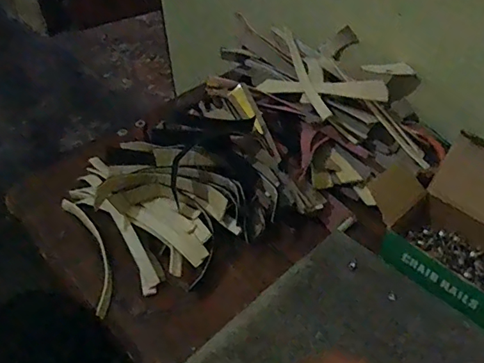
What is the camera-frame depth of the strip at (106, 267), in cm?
49.7
